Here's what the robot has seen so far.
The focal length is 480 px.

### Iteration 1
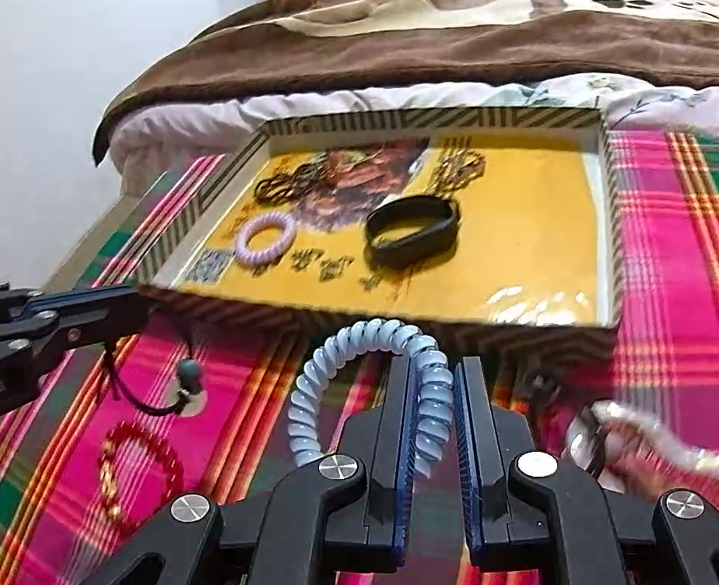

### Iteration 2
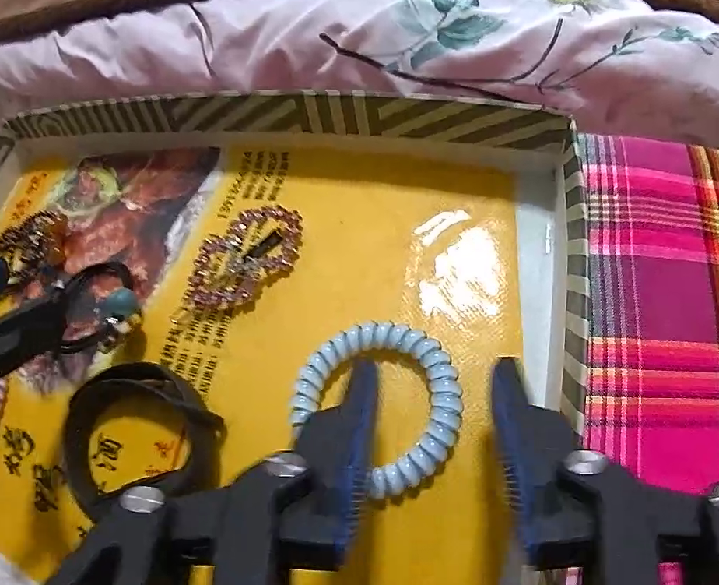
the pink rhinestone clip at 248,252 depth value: 183 mm
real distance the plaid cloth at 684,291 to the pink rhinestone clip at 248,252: 166 mm
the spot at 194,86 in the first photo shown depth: 747 mm
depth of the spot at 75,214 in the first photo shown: 1365 mm
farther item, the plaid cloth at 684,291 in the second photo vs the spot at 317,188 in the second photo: the spot at 317,188 in the second photo
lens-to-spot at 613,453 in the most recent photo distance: 129 mm
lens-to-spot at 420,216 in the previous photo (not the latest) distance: 335 mm
